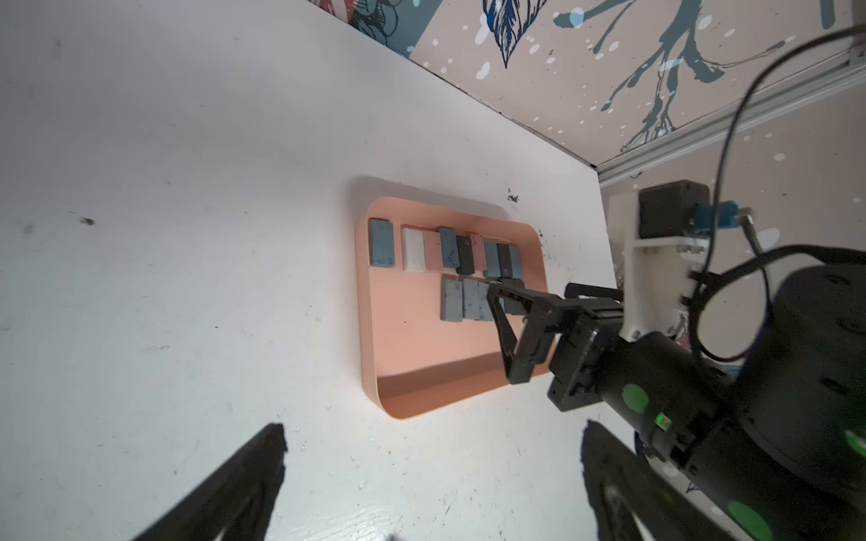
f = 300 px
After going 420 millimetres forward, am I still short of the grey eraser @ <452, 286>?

no

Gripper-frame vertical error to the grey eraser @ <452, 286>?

down: 9.2 centimetres

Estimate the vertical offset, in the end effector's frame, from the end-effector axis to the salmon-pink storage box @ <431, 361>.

down: 14.8 centimetres

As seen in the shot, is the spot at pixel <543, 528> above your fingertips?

no

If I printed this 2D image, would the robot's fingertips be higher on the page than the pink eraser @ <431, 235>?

no

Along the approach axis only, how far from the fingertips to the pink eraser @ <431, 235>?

26.5 centimetres

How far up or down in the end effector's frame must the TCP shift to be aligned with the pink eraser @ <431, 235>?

down: 4.3 centimetres

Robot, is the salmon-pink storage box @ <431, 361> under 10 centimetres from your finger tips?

no

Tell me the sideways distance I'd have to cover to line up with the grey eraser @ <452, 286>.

right: 2.5 centimetres

